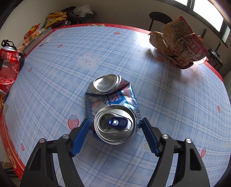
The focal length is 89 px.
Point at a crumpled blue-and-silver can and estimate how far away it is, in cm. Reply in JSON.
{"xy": [111, 109], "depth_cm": 12.0}
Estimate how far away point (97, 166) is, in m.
0.11
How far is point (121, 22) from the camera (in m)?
0.81
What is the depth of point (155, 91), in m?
0.16
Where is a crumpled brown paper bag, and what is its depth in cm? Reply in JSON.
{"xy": [177, 43], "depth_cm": 11.7}
